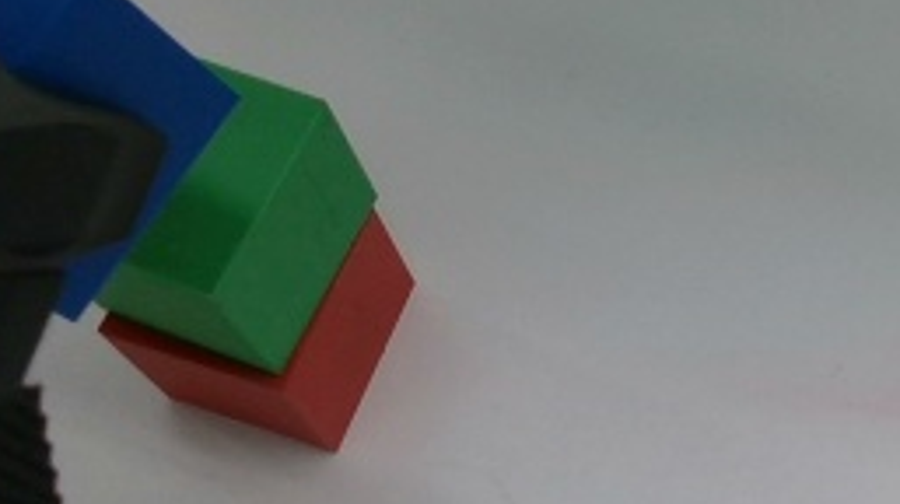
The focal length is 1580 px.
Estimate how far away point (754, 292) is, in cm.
43.2
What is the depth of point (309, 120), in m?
0.346
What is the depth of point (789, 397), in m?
0.417
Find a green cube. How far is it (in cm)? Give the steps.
Pixel: (225, 278)
Edges: (195, 341), (308, 97)
Span in the image = sqrt((308 - 195)^2 + (341 - 97)^2) = 269 px
Actual span: about 6.2 cm
Distance from the camera = focal length * actual span / span in the image = 1580 * 6.2 / 269 = 36.4 cm
